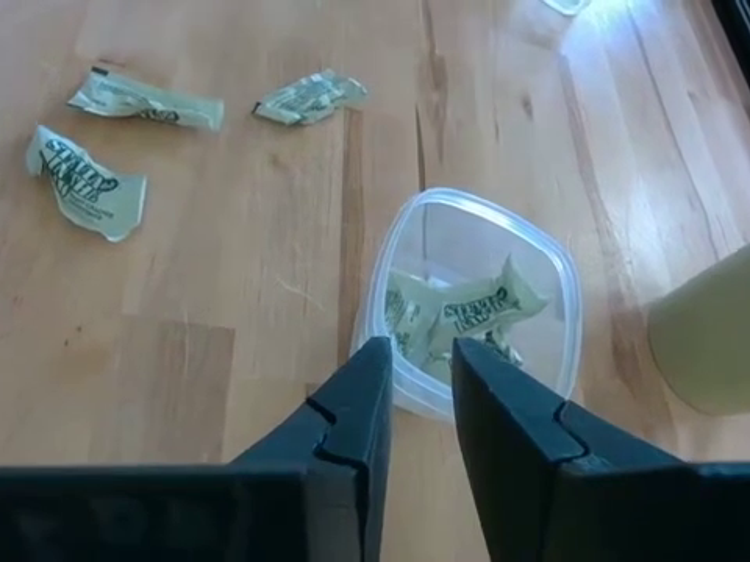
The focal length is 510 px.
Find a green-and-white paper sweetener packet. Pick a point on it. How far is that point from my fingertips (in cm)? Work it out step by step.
Where the fingertips would meet: at (435, 365), depth ~ 10.9 cm
Green-and-white paper sweetener packet: at (97, 194), depth ~ 20.3 cm
Ahead = object depth - fingertip depth = 20.3 - 10.9 = 9.4 cm
Right of the fingertips ~ -12.6 cm
Down from the fingertips ~ -5.2 cm
Distance = sqrt(ahead**2 + right**2 + down**2) = sqrt(9.4**2 + (-12.6)**2 + (-5.2)**2) = 16.6 cm
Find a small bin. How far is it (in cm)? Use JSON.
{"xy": [455, 234], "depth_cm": 22.7}
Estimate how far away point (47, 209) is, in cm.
20.1
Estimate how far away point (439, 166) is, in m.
0.290
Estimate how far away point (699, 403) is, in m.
0.280
